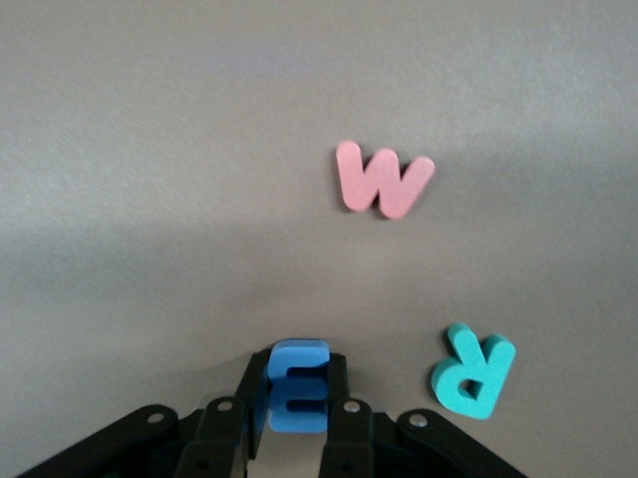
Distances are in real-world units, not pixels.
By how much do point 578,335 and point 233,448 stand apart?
142 mm

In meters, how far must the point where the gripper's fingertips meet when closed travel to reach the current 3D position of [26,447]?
0.119

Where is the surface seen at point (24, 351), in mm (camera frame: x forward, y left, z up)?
(158, 123, -45)

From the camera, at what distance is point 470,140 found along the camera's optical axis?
145 millimetres

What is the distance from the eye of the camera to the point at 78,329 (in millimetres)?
157

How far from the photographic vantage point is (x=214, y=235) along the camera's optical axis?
0.496 feet

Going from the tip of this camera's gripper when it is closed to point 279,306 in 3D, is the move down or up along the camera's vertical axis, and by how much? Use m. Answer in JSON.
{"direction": "up", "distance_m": 0.037}

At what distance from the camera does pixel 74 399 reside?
16.1 centimetres

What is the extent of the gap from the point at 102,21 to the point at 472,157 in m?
0.146

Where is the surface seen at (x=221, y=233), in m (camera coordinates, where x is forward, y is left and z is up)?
(0.151, 0.039, 0.004)

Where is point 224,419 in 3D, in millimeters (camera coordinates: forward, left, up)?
(110, 28, -51)

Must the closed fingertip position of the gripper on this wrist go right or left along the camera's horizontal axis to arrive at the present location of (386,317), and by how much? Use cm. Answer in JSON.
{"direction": "right", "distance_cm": 3.6}

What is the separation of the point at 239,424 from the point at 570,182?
0.478ft

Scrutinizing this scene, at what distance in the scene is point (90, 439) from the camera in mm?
99

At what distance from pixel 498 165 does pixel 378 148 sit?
0.153 ft

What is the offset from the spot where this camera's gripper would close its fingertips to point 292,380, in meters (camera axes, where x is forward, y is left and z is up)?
(-0.020, 0.001, 0.011)

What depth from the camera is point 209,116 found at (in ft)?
0.475

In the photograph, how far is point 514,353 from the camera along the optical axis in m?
0.150

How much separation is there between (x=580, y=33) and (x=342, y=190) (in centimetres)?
10.4

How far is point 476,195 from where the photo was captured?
0.486ft

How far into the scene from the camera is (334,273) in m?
0.153

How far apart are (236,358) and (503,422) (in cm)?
11.5
